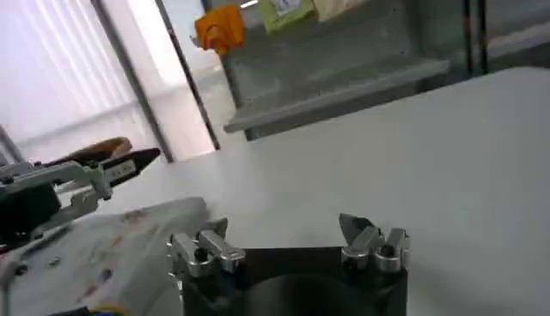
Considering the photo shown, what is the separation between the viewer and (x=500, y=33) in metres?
1.113

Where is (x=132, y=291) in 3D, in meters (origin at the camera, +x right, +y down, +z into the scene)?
(-0.133, 0.116, 0.257)

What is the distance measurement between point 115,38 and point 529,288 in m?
2.121

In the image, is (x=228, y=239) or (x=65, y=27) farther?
(x=65, y=27)

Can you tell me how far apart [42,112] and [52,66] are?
14.59 inches

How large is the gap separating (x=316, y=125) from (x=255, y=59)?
3.226ft

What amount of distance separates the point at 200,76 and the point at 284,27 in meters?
0.758

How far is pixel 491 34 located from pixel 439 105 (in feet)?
3.113

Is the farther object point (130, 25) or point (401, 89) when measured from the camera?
point (130, 25)

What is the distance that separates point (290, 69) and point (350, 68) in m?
0.302

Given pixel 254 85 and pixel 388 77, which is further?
pixel 254 85

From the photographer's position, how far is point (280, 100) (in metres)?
1.292

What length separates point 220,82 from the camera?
158.6 centimetres

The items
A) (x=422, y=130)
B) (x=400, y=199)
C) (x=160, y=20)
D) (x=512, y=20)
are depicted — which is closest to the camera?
(x=400, y=199)

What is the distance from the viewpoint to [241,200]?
0.399 metres

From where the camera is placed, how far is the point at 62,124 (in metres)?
2.038

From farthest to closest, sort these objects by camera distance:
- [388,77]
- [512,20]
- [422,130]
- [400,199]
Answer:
[512,20]
[388,77]
[422,130]
[400,199]

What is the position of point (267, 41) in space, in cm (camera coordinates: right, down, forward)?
(-5.3, -60.7, 141.4)

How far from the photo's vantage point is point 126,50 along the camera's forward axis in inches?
69.34

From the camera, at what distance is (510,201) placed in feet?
0.776

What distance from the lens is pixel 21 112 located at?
2.038m

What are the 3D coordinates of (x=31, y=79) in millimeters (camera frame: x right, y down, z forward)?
(-1690, -576, 1927)

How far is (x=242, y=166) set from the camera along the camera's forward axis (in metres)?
0.524
